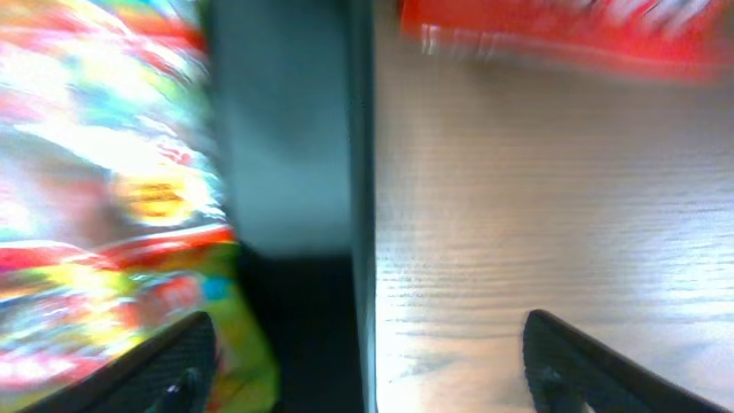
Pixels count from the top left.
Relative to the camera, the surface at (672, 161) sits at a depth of 173 millimeters.
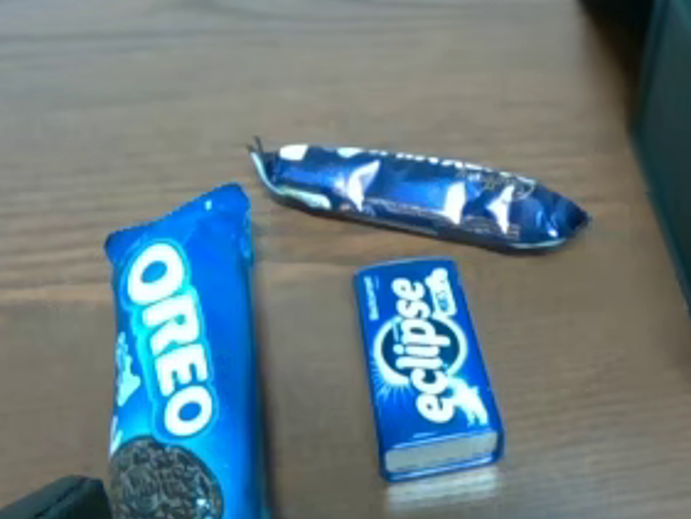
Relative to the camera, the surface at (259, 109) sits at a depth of 420 millimeters.
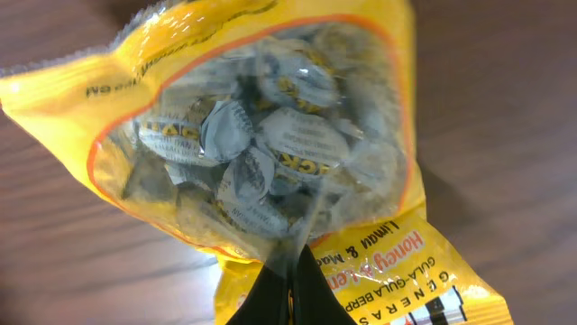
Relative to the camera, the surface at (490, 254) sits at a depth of 126 millimeters.
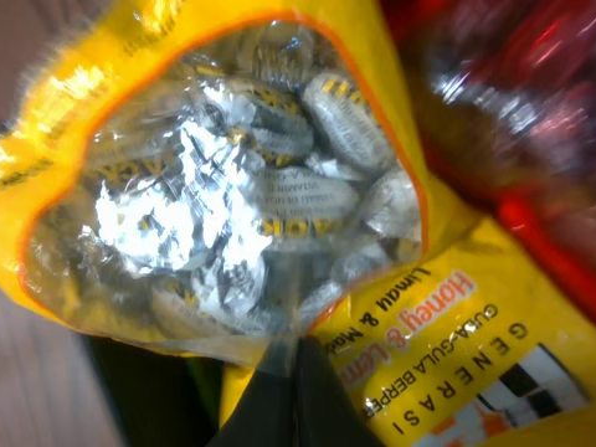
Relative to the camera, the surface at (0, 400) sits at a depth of 210 millimeters.
